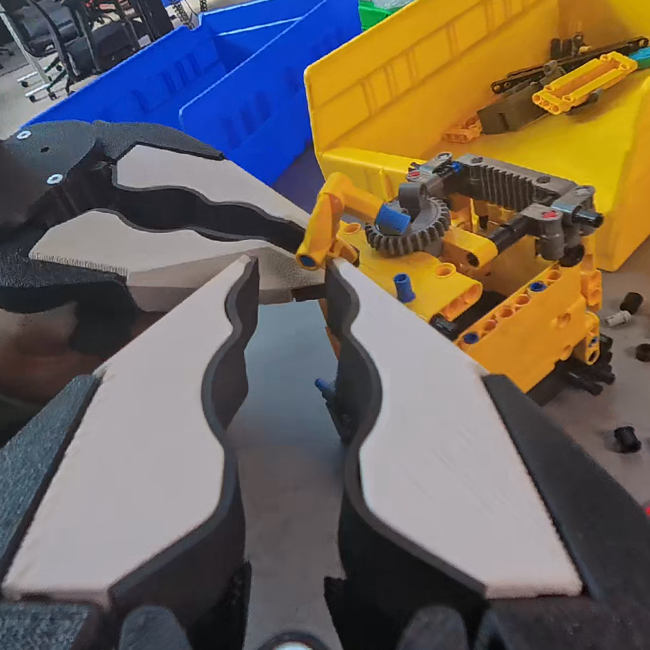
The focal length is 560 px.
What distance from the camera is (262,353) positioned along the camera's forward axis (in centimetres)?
32.4

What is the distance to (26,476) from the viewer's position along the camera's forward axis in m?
0.074

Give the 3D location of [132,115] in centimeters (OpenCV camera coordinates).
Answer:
(-20.3, -22.0, 56.9)

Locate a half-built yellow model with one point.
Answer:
[497, 278]

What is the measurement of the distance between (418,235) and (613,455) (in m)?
0.120

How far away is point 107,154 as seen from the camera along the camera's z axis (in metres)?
0.209

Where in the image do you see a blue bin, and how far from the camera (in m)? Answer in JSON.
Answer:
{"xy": [246, 85], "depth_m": 0.422}

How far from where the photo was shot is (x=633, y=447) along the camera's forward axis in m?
0.216

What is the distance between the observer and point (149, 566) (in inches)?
2.53

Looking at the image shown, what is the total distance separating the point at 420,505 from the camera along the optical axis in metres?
0.073

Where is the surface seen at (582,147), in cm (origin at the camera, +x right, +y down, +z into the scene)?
(17.1, -11.9, 37.8)

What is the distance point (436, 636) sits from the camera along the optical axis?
0.059 metres

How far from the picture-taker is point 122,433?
8.2 cm

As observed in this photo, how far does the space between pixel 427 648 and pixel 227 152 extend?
408 millimetres
